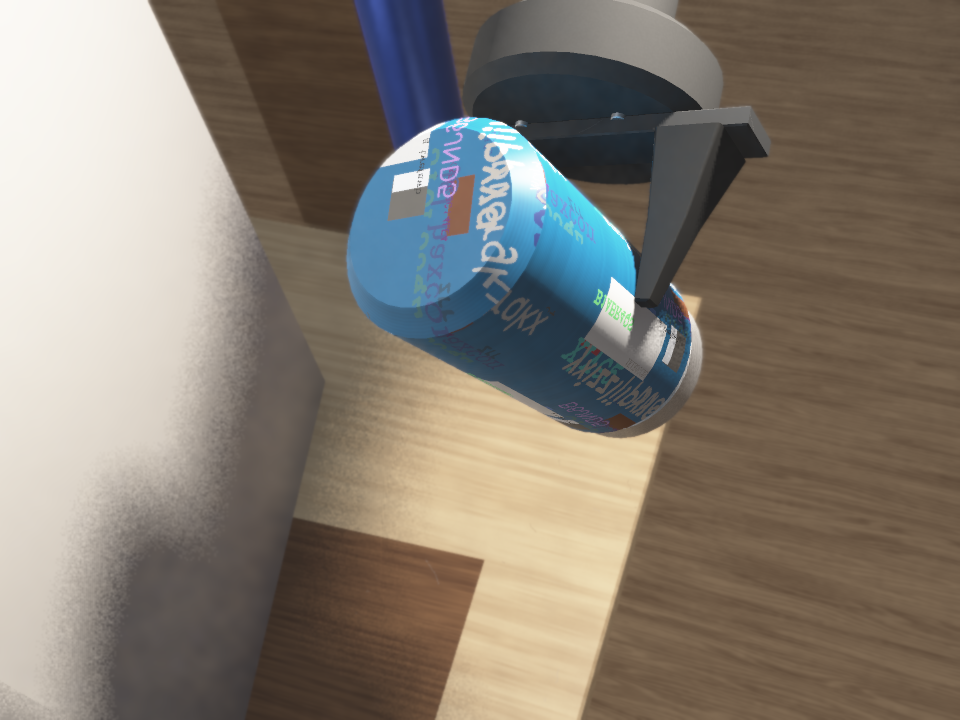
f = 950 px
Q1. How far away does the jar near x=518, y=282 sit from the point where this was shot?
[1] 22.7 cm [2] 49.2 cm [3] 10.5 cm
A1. 1

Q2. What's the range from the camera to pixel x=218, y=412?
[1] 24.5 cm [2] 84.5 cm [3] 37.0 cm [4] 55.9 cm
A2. 4

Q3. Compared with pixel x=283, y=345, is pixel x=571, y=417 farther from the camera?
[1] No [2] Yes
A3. 1

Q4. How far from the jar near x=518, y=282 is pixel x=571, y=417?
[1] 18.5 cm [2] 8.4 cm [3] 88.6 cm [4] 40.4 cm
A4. 2

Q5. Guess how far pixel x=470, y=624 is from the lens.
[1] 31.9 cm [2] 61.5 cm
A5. 2

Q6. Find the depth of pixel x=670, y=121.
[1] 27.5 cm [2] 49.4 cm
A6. 1

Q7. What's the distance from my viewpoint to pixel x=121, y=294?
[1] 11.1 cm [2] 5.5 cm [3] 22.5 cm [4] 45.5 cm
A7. 4

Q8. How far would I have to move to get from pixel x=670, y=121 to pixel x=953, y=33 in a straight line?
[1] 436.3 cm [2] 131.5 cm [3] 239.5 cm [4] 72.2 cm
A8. 3

